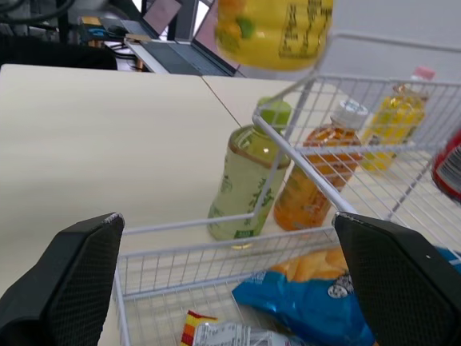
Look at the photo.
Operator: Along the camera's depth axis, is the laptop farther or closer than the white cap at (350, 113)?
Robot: farther
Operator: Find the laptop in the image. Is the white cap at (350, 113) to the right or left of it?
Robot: right
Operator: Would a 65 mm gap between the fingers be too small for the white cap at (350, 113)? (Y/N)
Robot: N
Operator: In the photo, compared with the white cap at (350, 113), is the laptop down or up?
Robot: up
